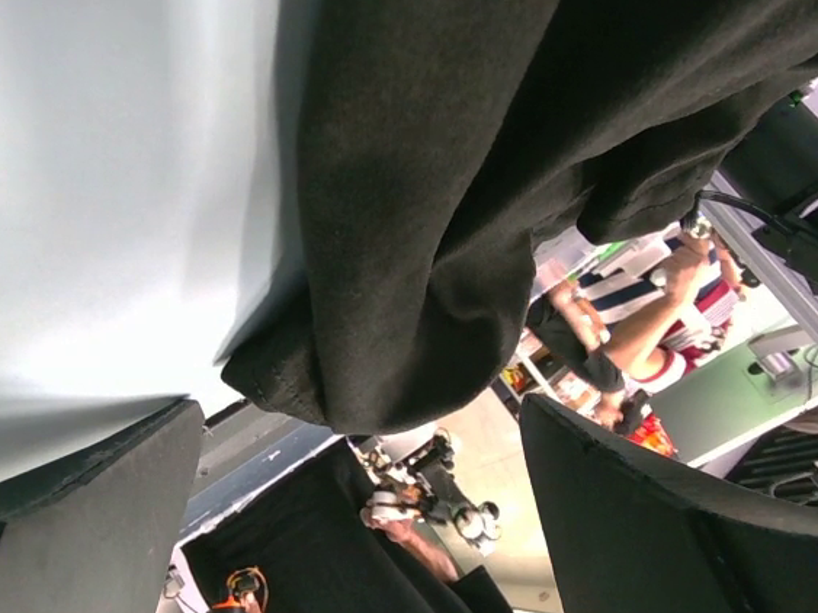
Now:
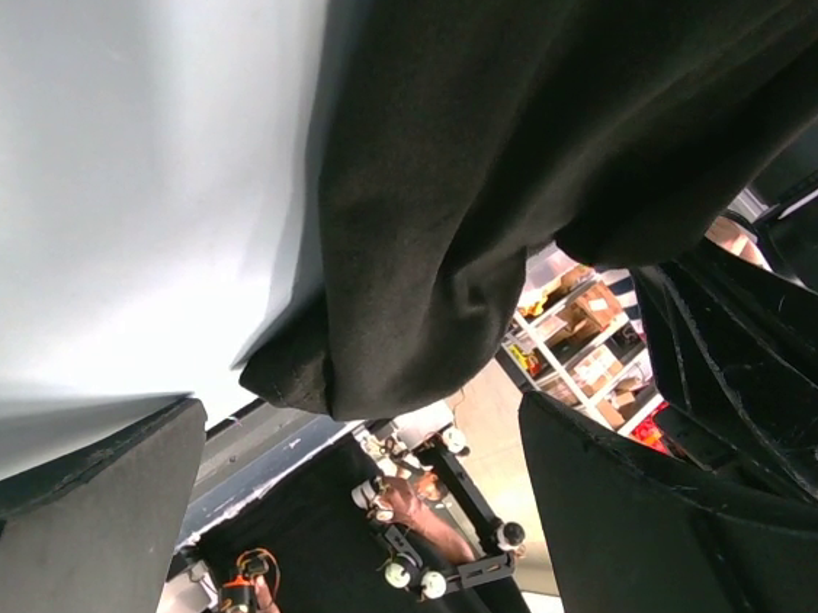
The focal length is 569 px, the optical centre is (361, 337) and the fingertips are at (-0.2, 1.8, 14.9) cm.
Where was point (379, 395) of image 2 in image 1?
[369, 404]
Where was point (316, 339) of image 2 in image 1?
[295, 331]
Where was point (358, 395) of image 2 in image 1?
[346, 402]
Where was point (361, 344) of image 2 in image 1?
[346, 345]
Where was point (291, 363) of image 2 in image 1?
[269, 358]
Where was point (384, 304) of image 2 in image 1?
[374, 299]
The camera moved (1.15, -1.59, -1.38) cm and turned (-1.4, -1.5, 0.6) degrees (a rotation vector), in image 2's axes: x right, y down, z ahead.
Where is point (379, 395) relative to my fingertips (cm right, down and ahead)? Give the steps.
Match in image 1: (369, 404)
Lens distortion: small
Corrected for the turn = (369, 404) rotated by (1.4, 1.5, -0.6) degrees = (384, 390)
Shift in x = 384 - 379 = 5 px, too small to triangulate
Depth by eye ≈ 16.4 cm
Right of the camera = (x - centre x) * depth / focal length = (379 - 361) * 16.4 / 569 = 0.5 cm
Down from the camera = (y - centre y) * depth / focal length = (395 - 337) * 16.4 / 569 = 1.7 cm
From the fingertips = (right, down, depth) - fingertips = (0.5, 1.7, 16.4) - (-0.2, 1.8, 14.9) = (0.7, -0.1, 1.5) cm
Is that point where the fingertips would close? maybe
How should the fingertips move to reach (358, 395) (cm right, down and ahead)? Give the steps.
Match in image 1: (346, 402)
Lens distortion: small
Corrected for the turn = (346, 402) rotated by (1.4, 1.5, -0.6) degrees = (362, 388)
Shift in y = 388 - 395 = -7 px, too small to triangulate
Depth by eye ≈ 16.1 cm
Right of the camera = (x - centre x) * depth / focal length = (358 - 361) * 16.1 / 569 = -0.1 cm
Down from the camera = (y - centre y) * depth / focal length = (395 - 337) * 16.1 / 569 = 1.6 cm
From the fingertips = (right, down, depth) - fingertips = (-0.1, 1.6, 16.1) - (-0.2, 1.8, 14.9) = (0.1, -0.2, 1.2) cm
Is that point where the fingertips would close? maybe
